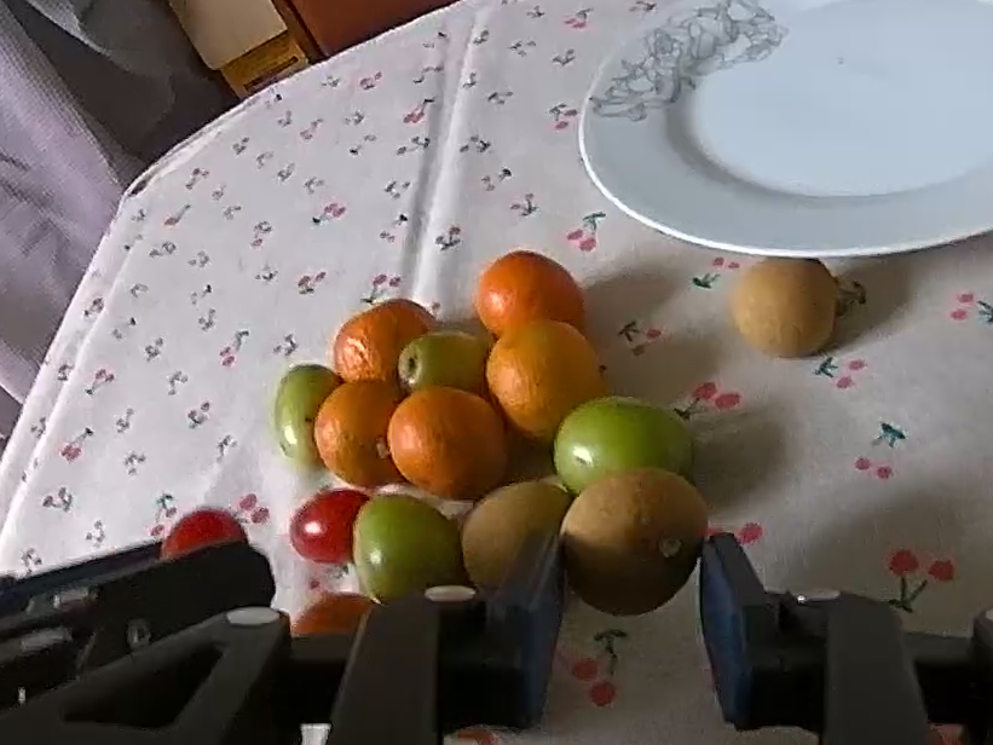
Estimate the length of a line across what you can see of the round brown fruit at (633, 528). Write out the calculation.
True size ≈ 2.5 cm
Opposite edges: (606, 612), (654, 468)
Size in the image = sqrt((654 - 606)^2 + (612 - 468)^2) = 152 px
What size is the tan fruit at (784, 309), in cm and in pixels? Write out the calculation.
True size ≈ 2.7 cm
Opposite edges: (731, 309), (836, 309)
Size in the image = 836 - 731 = 105 px
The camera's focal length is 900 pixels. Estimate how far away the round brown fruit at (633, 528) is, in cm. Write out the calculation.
Depth = focal length * true size / size in the image = 900 * 2.5 / 152 = 14.8 cm
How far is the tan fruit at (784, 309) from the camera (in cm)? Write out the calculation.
Depth = focal length * true size / size in the image = 900 * 2.7 / 105 = 23.1 cm
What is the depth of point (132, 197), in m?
0.490
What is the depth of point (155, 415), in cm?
32.8
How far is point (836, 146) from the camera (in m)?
0.276
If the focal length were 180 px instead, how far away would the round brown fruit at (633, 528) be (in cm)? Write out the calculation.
Depth = focal length * true size / size in the image = 180 * 2.5 / 152 = 3.0 cm
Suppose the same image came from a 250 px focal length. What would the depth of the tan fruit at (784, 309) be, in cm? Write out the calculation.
Depth = focal length * true size / size in the image = 250 * 2.7 / 105 = 6.4 cm
